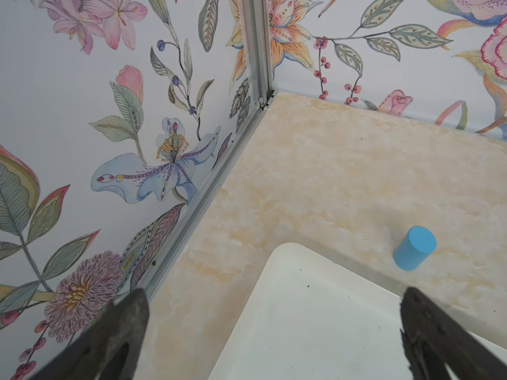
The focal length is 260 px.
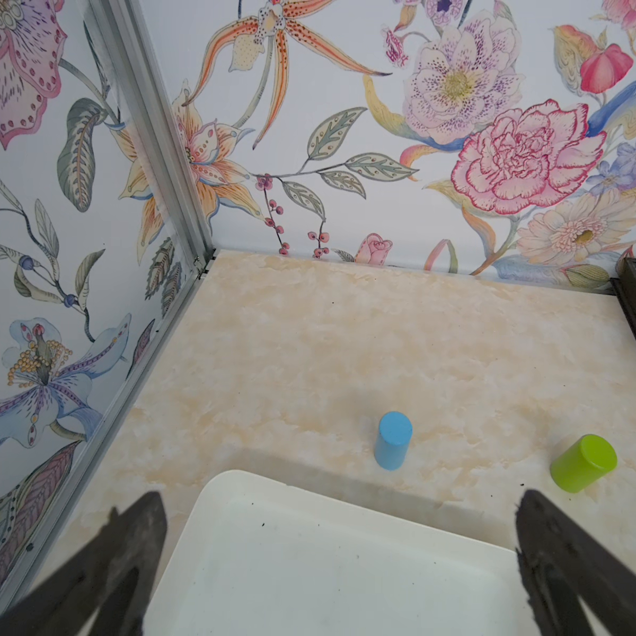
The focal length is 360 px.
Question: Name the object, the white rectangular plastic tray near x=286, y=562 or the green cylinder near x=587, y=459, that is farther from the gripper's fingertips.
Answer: the green cylinder

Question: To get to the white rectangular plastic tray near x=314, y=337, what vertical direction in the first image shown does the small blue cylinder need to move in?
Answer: down

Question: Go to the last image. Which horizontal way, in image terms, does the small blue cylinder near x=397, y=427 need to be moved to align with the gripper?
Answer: left

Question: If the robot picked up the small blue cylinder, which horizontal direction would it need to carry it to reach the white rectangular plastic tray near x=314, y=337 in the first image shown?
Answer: left

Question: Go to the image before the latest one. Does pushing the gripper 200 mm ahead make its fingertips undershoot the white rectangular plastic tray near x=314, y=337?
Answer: no

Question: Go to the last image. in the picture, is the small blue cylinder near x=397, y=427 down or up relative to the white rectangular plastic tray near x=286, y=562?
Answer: up

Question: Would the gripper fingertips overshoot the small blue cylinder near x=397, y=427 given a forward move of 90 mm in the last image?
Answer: no

